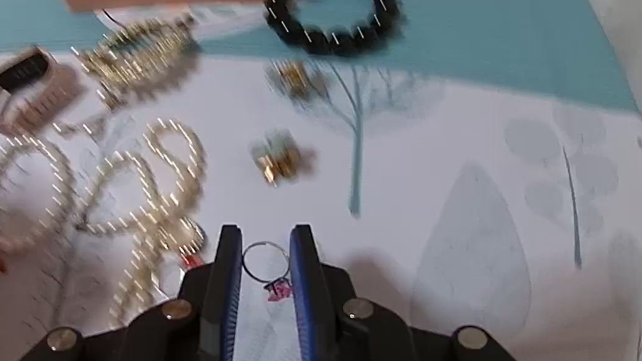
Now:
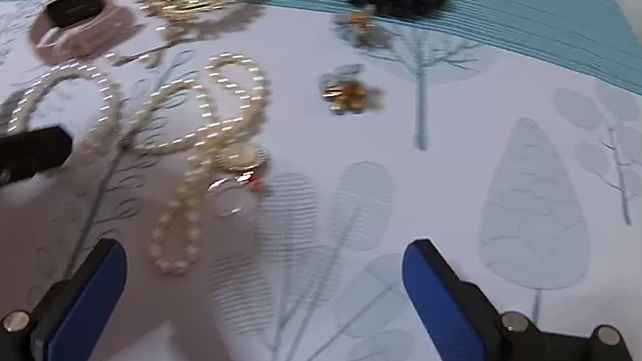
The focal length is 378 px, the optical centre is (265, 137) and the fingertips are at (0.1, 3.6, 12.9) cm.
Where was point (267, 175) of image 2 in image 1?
[205, 254]
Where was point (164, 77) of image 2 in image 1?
[107, 149]
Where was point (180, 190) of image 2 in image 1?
[129, 271]
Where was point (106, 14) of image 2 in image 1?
[50, 77]
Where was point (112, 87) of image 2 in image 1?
[62, 161]
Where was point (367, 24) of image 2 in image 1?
[301, 75]
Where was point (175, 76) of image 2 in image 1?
[118, 147]
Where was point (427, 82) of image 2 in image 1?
[365, 136]
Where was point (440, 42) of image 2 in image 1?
[381, 82]
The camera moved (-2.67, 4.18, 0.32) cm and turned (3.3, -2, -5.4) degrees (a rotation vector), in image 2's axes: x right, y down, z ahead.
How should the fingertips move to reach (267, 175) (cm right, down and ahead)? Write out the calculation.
Same point in image 1: (205, 254)
Lens distortion: small
Corrected for the turn = (205, 254) rotated by (-3.3, 2, 5.4) degrees = (206, 272)
Parallax in y = 272 − 175 = 97 px
Pixels from centre = 272 − 137 = 135 px
Depth = (focal length × move down − pixels from centre × move ahead) / parallax = (378 × 4.18 − 135 × 0.32) / 97 = (1580.04 − 43.2) / 97 = 1536.84 / 97 = 15.8 cm
Right of the camera = (x − centre x) × depth / focal length = (267 − 265) × 15.8 / 378 = 0.1 cm
Down from the camera = (y − centre y) × depth / focal length = (175 − 137) × 15.8 / 378 = 1.6 cm
Offset = (right, down, depth) − fingertips = (0.1, 1.6, 15.8) − (0.1, 3.6, 12.9) = (0.0, -2.0, 2.9) cm
If I closed now, would that point be between the fingertips? no
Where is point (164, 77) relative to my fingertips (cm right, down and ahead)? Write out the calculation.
Same point in image 1: (107, 149)
Lens distortion: small
Corrected for the turn = (107, 149) rotated by (-3.3, 2, 5.4) degrees = (120, 156)
Parallax in y = 156 − 77 = 79 px
Pixels from centre = 156 − 137 = 19 px
Depth = (focal length × move down − pixels from centre × move ahead) / parallax = (378 × 4.18 − 19 × 0.32) / 79 = (1580.04 − 6.08) / 79 = 1573.96 / 79 = 19.9 cm
Right of the camera ≈ -5.5 cm
Down from the camera ≈ -3.3 cm
Offset = (right, down, depth) − fingertips = (-5.5, -3.3, 19.9) − (0.1, 3.6, 12.9) = (-5.6, -6.9, 7.0) cm
If I closed now, would that point be between the fingertips? no
